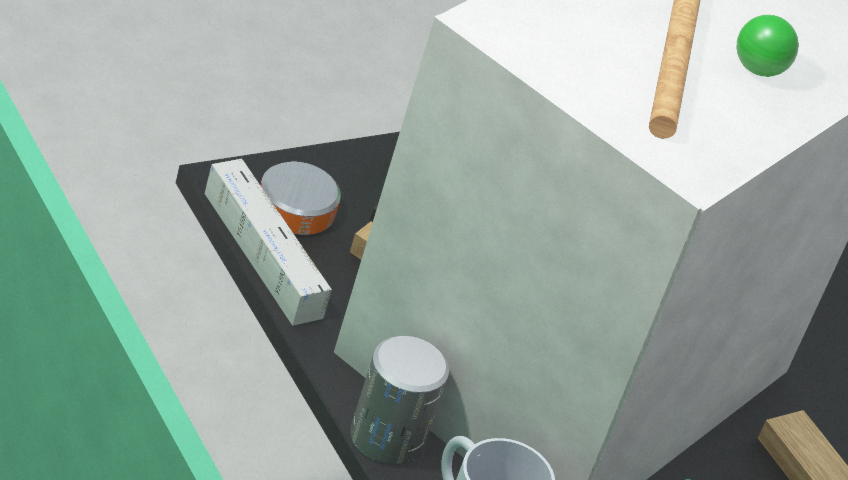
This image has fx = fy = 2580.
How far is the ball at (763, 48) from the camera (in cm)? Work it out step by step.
Actual size: about 5.6 cm
Edges: (745, 67), (789, 23)
Size in the image = sqrt((789 - 745)^2 + (67 - 23)^2) = 62 px
Distance from the camera = focal length * actual size / size in the image = 2580 * 5.6 / 62 = 233.0 cm
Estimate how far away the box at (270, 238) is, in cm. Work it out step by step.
Actual size: about 5.4 cm
Edges: (246, 255), (288, 227)
Size in the image = sqrt((288 - 246)^2 + (255 - 227)^2) = 50 px
Distance from the camera = focal length * actual size / size in the image = 2580 * 5.4 / 50 = 278.6 cm
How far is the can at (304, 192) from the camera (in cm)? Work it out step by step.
Actual size: about 8.6 cm
Edges: (284, 163), (328, 227)
Size in the image = sqrt((328 - 284)^2 + (227 - 163)^2) = 78 px
Distance from the camera = focal length * actual size / size in the image = 2580 * 8.6 / 78 = 284.5 cm
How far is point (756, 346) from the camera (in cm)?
258.8
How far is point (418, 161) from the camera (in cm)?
240.7
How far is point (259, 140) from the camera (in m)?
3.966
